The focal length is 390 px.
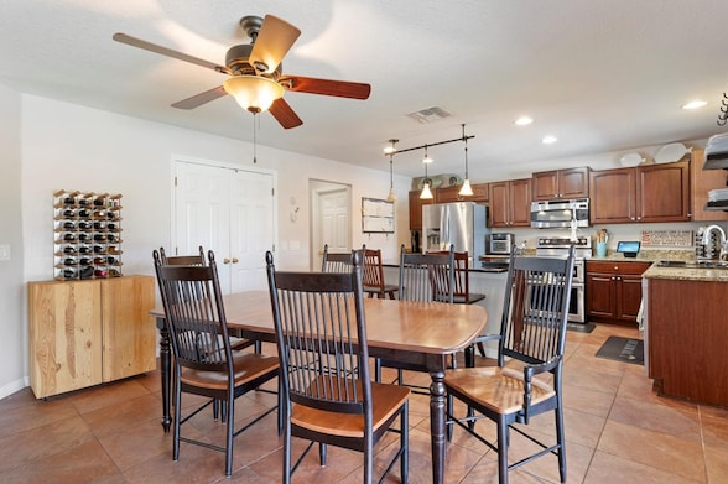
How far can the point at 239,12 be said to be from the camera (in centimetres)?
197

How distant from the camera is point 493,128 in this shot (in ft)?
13.4

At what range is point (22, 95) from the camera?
3014 millimetres

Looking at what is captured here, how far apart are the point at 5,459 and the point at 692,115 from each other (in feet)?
19.3

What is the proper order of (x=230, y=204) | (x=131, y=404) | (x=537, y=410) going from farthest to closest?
(x=230, y=204), (x=131, y=404), (x=537, y=410)

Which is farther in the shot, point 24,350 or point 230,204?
point 230,204

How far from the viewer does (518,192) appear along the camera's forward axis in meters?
5.97

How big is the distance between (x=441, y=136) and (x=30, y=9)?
140 inches

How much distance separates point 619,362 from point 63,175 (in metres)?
5.16

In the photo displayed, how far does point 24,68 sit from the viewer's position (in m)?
2.57

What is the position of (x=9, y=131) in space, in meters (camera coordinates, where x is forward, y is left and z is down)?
(2.90, 2.70, -0.84)

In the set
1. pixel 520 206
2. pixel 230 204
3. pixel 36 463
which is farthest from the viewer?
pixel 520 206

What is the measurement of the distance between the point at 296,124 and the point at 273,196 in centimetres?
234

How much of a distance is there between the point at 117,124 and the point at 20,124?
70 cm

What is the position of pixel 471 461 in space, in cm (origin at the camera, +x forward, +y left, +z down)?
(202, -56, 114)

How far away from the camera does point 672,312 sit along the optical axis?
2.76m

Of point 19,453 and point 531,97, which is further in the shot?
point 531,97

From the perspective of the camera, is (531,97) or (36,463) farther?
(531,97)

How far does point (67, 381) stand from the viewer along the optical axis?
2.86m

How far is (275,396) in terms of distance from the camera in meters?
2.92

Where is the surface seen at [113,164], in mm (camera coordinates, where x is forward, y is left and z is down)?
(3498, 2295, -713)

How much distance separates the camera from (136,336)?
323 centimetres

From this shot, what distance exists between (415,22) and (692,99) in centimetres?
280
